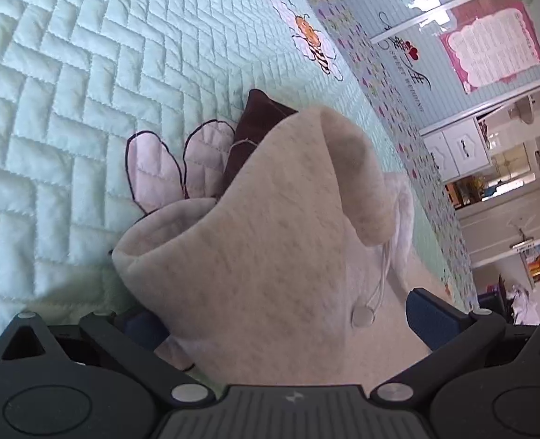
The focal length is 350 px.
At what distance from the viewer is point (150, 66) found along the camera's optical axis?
6.54 inches

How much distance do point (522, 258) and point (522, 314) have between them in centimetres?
85.8

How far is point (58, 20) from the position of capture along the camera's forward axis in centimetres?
12.1

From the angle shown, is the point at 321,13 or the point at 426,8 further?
the point at 426,8

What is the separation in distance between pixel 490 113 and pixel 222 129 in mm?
2358

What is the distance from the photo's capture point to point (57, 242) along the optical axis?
0.340 feet

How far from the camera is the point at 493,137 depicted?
98.44 inches

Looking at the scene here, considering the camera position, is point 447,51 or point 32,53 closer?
point 32,53

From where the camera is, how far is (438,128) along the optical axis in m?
2.088

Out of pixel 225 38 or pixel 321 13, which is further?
pixel 321 13

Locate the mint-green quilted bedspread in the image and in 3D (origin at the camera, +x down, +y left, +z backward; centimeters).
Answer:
(32,82), at (-5.2, 9.4, -10.7)

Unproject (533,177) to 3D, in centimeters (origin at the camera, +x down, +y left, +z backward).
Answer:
(-41.2, -266.2, -281.7)

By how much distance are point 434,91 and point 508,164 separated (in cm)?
164.4

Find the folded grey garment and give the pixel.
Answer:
(280, 259)

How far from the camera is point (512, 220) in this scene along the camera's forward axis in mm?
2555

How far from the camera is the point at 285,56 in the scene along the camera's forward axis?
0.333m

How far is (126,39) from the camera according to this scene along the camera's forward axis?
0.156m

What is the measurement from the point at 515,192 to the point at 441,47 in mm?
1892

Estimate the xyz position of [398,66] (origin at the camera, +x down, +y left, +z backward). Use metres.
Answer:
(-0.958, -0.794, -1.949)
